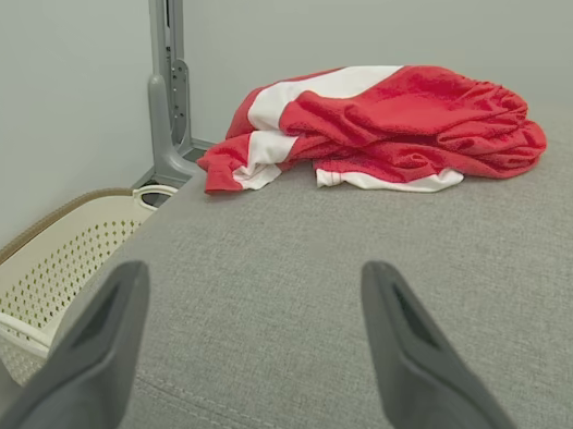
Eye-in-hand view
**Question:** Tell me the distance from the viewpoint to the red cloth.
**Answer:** 38.4 centimeters.

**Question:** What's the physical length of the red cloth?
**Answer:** 24.2 centimeters.

